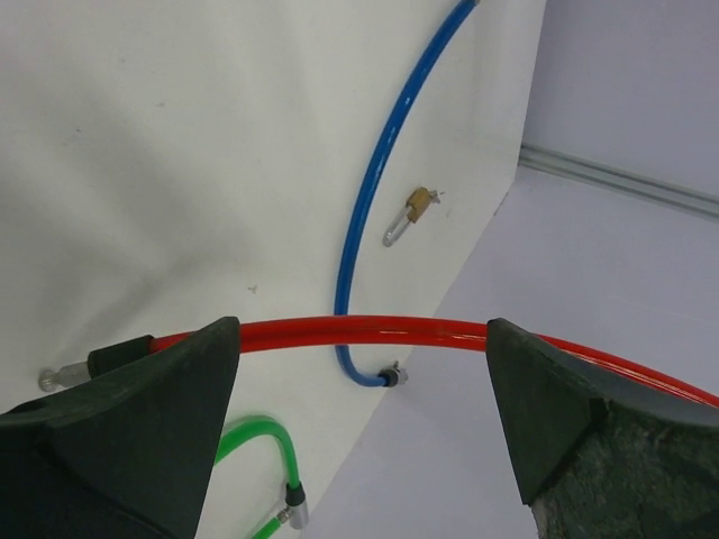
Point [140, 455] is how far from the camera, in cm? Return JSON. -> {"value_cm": 8.5}
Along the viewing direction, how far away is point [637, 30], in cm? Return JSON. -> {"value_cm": 61.0}
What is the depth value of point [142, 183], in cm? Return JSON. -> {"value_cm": 19.2}
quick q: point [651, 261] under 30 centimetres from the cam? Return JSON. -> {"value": false}
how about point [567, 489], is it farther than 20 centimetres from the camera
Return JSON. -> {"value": false}
